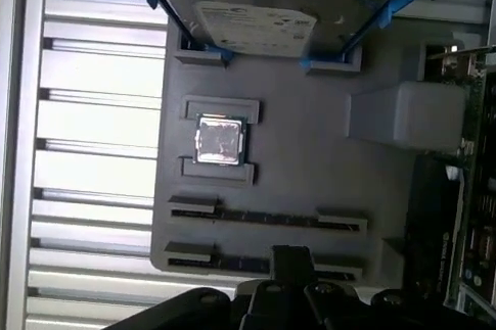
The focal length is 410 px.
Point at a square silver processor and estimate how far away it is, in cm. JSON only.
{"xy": [221, 134], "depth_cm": 29.5}
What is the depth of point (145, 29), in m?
0.31
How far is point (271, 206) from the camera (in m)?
0.31
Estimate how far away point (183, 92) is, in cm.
30.4
